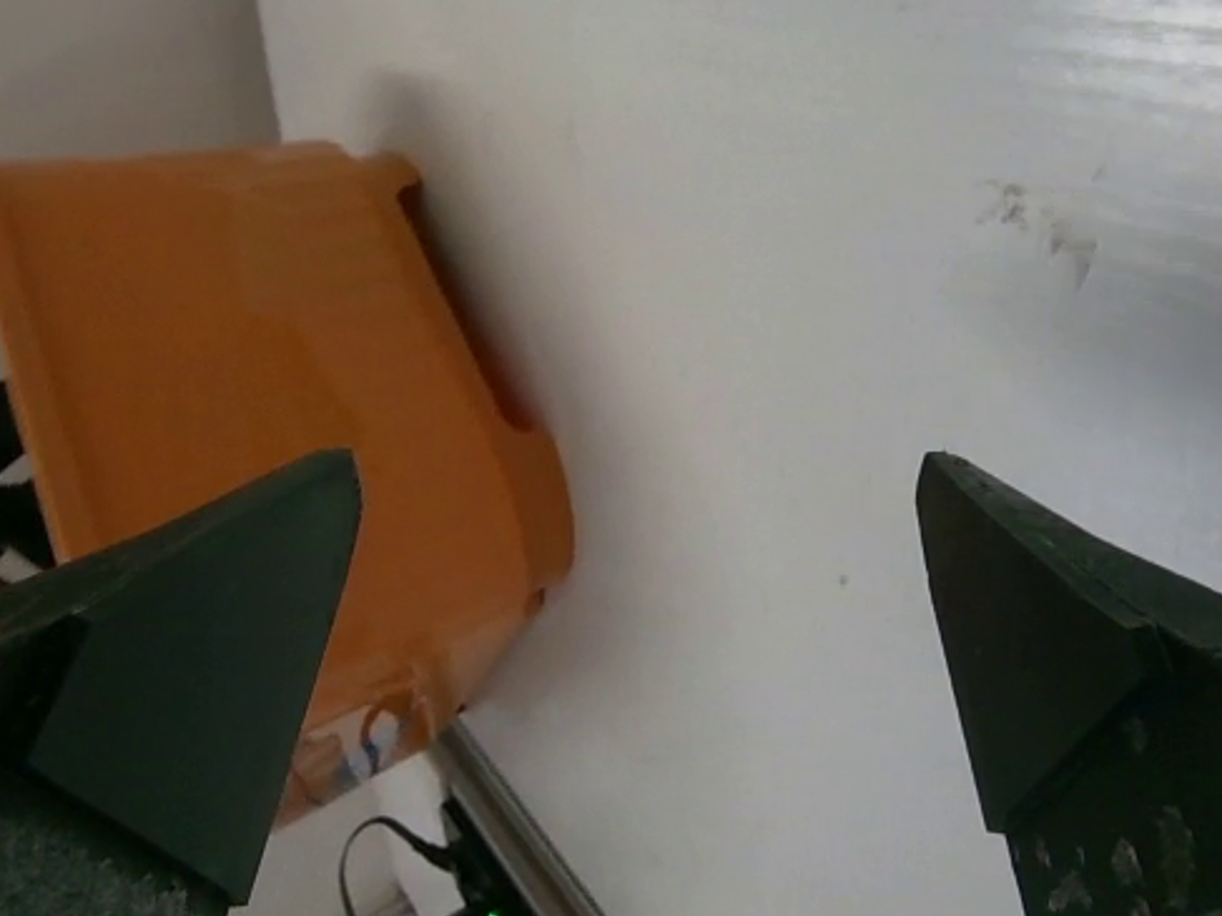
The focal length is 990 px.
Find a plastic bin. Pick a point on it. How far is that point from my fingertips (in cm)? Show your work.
Where the fingertips would meet: at (633, 473), depth ≈ 14.9 cm
Plastic bin: at (224, 314), depth ≈ 34.9 cm
Forward = object depth - fingertip depth = 34.9 - 14.9 = 20.0 cm
Right of the fingertips ≈ -15.3 cm
Down from the fingertips ≈ -3.0 cm
Total distance = sqrt(forward^2 + right^2 + down^2) = sqrt(20.0^2 + (-15.3)^2 + (-3.0)^2) = 25.4 cm
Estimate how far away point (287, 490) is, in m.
0.123
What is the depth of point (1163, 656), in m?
0.076
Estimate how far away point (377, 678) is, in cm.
35.5
